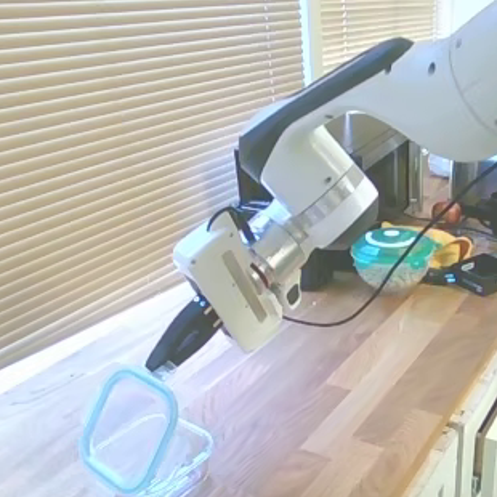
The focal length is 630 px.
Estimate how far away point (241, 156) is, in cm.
70.1
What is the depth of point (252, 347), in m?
0.834
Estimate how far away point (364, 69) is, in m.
0.569
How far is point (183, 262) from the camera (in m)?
0.698
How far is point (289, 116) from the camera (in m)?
0.649
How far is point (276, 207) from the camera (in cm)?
78.8
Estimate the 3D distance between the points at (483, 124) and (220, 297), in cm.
37.0
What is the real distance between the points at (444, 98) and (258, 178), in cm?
25.8
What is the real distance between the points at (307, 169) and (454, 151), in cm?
18.8
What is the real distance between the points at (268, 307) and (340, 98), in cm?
31.1
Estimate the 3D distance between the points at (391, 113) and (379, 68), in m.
0.040
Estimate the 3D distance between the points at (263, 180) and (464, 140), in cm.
25.3
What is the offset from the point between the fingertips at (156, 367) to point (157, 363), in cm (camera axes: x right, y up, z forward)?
0.4, 0.6, -1.0
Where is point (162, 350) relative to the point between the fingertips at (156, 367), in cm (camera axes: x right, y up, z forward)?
0.9, 2.1, -0.4
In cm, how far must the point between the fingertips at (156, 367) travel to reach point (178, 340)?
4.3
